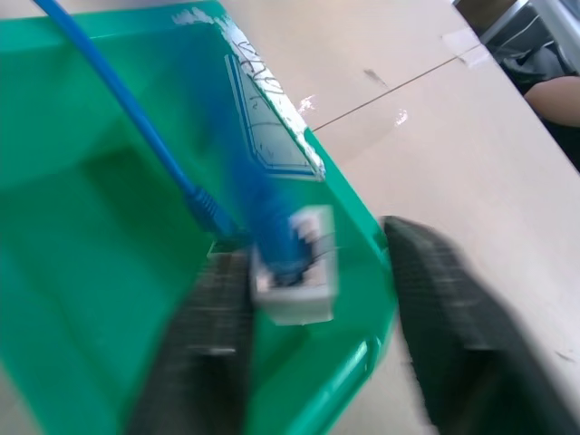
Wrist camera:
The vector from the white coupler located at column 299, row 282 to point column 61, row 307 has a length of 0.124 m.
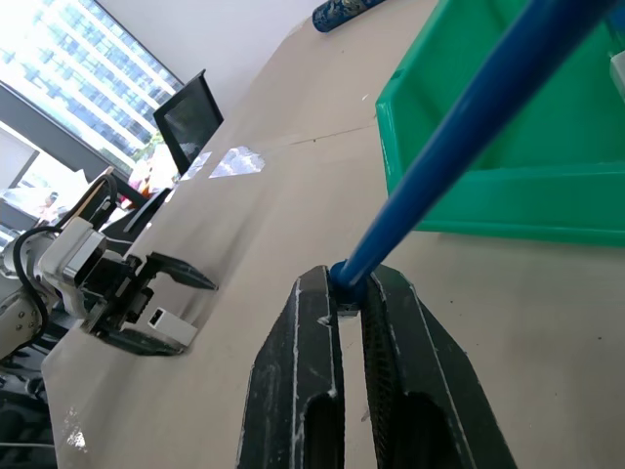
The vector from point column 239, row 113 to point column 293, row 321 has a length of 0.619 m.
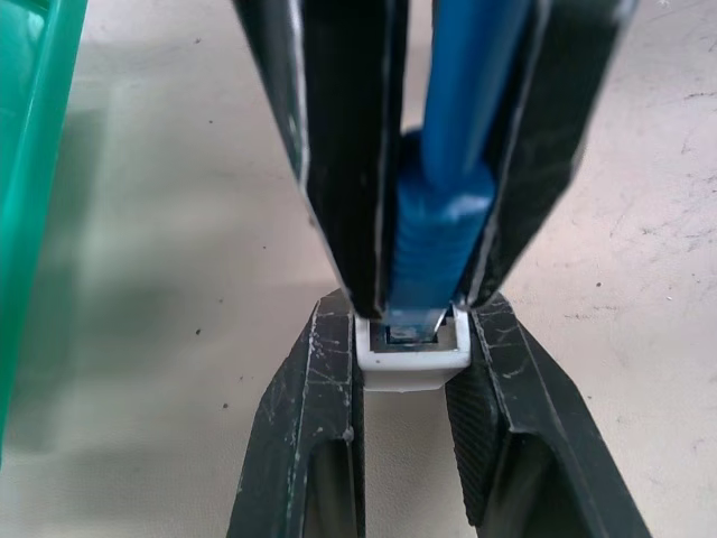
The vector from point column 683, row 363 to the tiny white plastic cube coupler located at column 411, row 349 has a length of 0.066 m.
